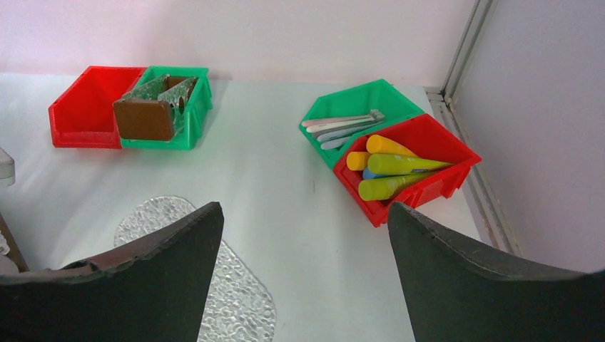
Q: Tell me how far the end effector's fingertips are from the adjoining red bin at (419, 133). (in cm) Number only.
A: 41.0
